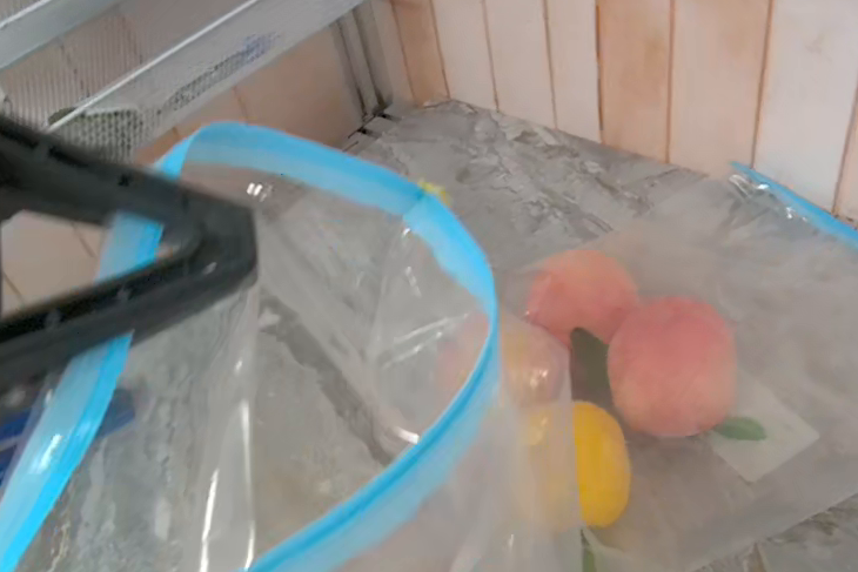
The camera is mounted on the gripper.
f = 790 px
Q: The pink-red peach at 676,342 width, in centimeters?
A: I'd estimate 7.1cm.
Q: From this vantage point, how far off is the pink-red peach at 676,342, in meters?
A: Estimated at 0.447m.
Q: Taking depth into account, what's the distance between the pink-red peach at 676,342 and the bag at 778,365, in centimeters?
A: Estimated: 9.5cm.
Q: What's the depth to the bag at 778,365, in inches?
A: Around 19.6in.
